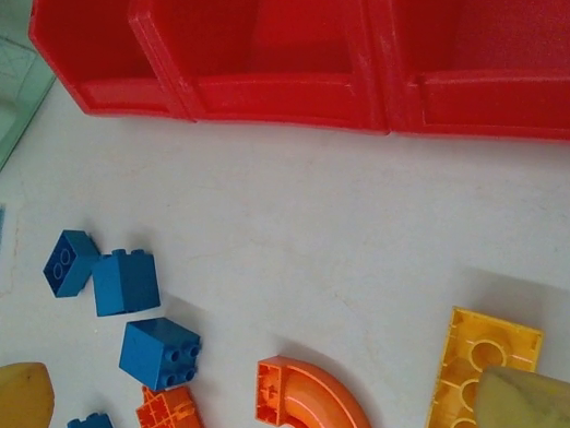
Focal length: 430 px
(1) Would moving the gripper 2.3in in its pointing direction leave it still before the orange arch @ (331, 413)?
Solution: Yes.
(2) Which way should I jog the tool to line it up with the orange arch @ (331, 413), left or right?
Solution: right
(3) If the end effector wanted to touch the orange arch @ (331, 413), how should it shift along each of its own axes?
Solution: Right 1.3in; down 4.0in; forward 3.1in.
